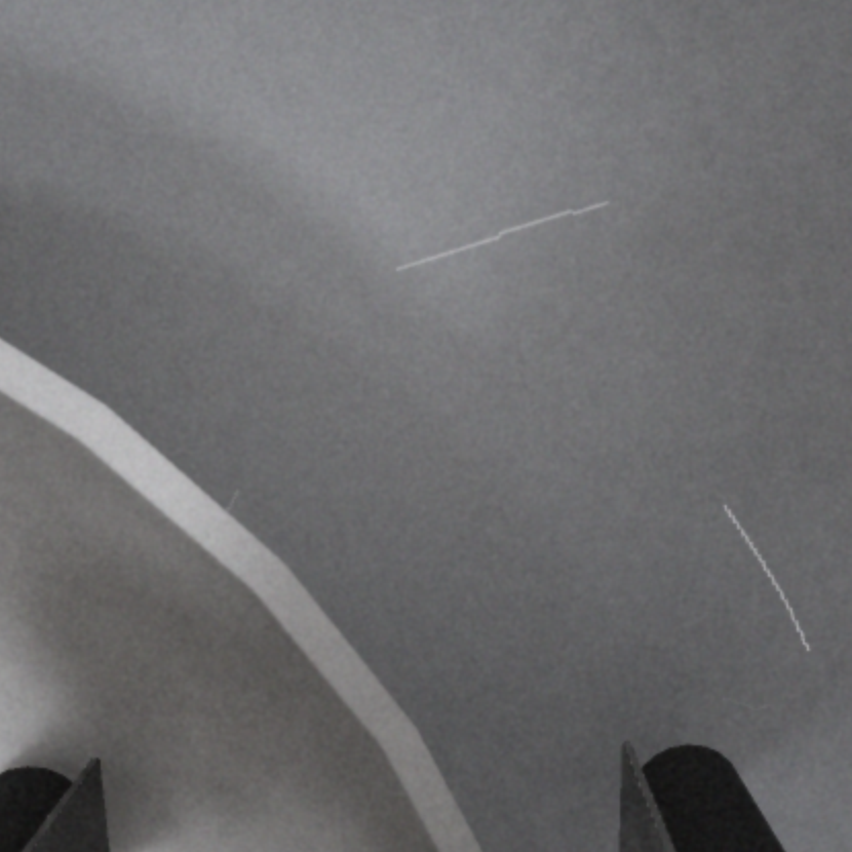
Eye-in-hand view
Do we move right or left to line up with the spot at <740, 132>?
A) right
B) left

A

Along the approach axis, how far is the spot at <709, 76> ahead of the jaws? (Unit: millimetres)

6 millimetres

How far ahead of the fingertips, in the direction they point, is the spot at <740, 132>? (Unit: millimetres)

6 millimetres

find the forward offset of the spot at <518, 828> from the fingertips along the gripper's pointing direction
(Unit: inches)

0.3 inches

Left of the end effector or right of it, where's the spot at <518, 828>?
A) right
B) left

A

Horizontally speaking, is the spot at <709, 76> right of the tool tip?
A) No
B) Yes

B

